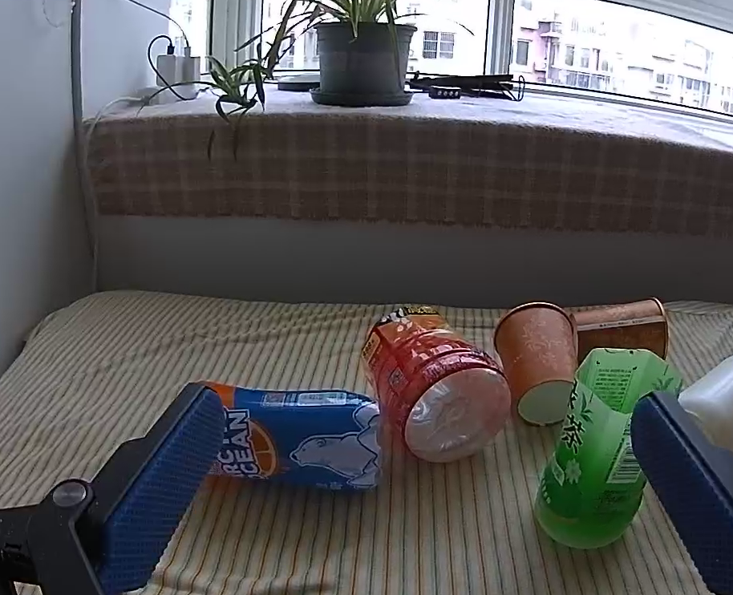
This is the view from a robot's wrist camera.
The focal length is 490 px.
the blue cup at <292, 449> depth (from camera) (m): 0.28
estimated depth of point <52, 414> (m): 0.35
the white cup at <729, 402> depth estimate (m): 0.27
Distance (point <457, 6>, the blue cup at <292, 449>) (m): 1.27
